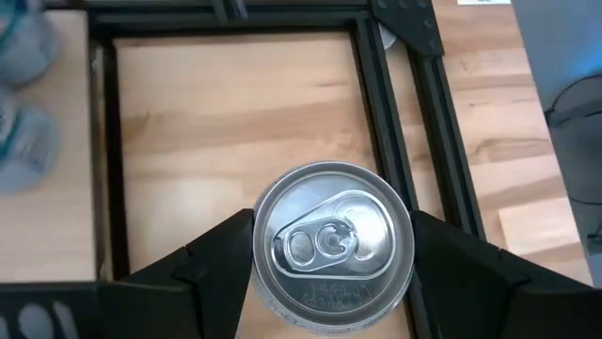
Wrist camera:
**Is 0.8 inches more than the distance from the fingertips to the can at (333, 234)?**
yes

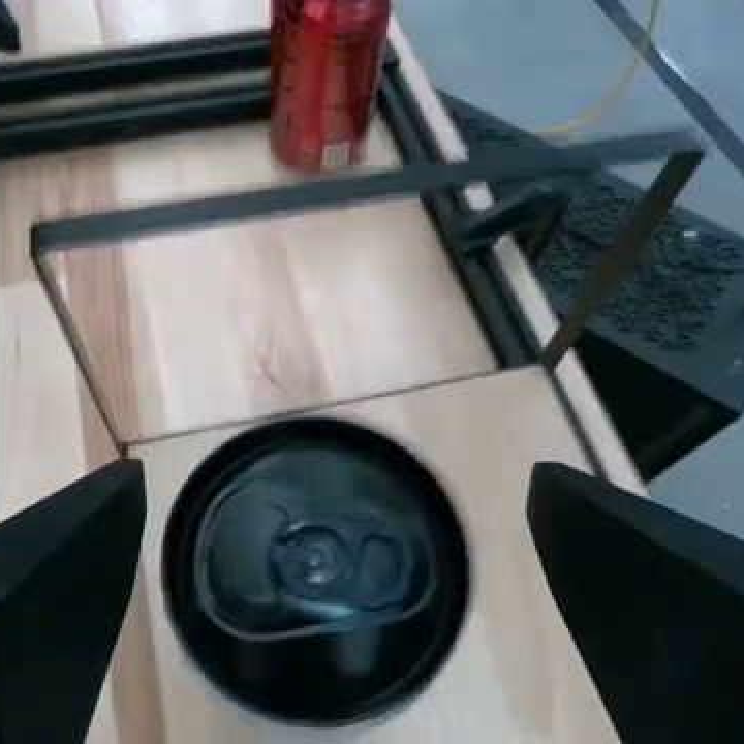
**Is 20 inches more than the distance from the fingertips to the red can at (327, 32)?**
yes

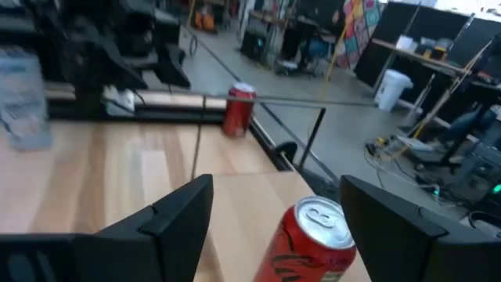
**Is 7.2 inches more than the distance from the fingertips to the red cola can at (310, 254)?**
yes

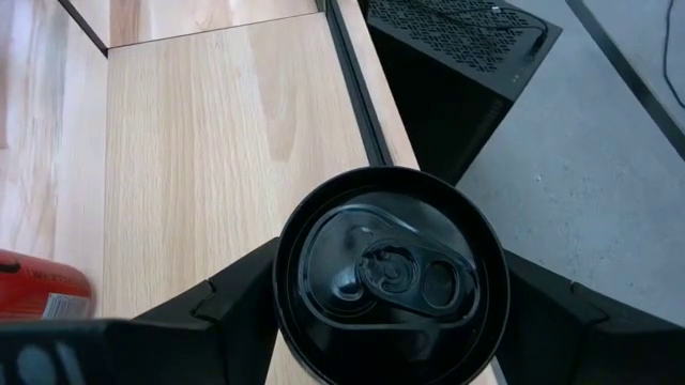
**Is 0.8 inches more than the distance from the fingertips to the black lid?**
no

